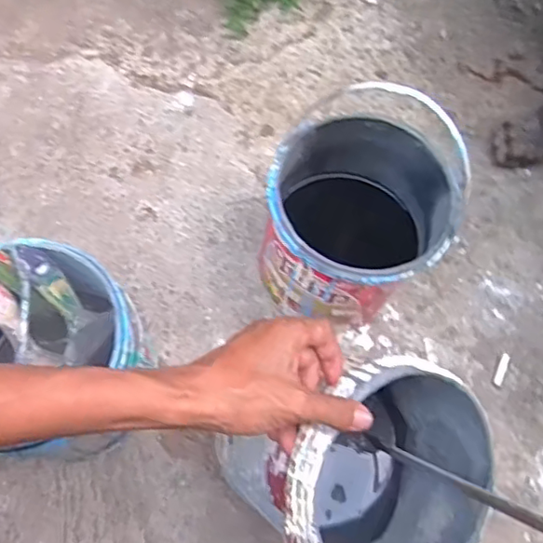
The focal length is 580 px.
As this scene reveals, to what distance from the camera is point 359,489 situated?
1.895 feet

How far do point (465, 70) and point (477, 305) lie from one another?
356 mm

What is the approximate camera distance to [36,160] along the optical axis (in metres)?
0.753

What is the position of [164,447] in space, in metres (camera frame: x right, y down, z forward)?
(-0.117, 0.192, 0.632)

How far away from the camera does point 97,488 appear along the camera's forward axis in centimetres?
61.4

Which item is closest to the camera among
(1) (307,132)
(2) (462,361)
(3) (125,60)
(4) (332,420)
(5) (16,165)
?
(4) (332,420)

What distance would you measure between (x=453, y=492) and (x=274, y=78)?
59.4 cm

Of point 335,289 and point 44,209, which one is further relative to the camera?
point 44,209

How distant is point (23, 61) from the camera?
81.8cm

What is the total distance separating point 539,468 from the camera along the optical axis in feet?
2.084

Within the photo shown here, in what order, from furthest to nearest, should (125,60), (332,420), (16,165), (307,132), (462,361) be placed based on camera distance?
(125,60) > (16,165) > (462,361) > (307,132) > (332,420)

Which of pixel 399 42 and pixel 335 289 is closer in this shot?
pixel 335 289

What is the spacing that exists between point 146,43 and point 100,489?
61.0 centimetres

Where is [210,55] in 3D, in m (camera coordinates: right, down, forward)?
(-0.088, -0.314, 0.841)

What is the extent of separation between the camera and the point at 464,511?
1.558 ft

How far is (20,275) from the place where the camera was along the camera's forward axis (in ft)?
1.690

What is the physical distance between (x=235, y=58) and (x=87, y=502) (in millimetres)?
616

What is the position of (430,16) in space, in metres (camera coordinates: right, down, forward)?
(0.240, -0.385, 0.873)

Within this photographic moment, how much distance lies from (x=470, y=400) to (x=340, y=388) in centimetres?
11.9

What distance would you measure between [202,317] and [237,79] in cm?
36.0

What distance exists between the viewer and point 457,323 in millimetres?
697

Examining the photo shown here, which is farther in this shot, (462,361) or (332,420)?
(462,361)

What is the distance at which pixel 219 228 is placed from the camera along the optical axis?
2.396ft
